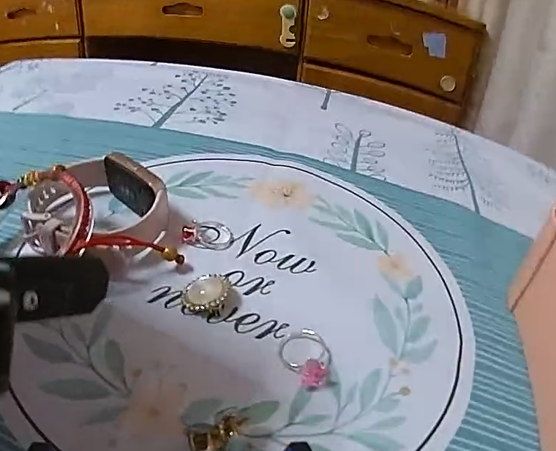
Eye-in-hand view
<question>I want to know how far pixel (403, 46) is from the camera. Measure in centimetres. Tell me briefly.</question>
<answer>In camera coordinates, pixel (403, 46) has a depth of 81.8 cm.</answer>
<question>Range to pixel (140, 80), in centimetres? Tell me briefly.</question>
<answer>The z-distance from the camera to pixel (140, 80) is 36.3 cm.</answer>
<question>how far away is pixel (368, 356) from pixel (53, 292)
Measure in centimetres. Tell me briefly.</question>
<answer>From pixel (53, 292) to pixel (368, 356) it is 11.0 cm.</answer>
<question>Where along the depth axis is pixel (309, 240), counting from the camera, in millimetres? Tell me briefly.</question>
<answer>The distance from the camera to pixel (309, 240) is 207 mm.</answer>
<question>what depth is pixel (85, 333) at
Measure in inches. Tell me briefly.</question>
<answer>From where the picture was taken, pixel (85, 333) is about 5.7 in away.</answer>
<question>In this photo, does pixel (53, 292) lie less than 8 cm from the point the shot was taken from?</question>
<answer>No.</answer>
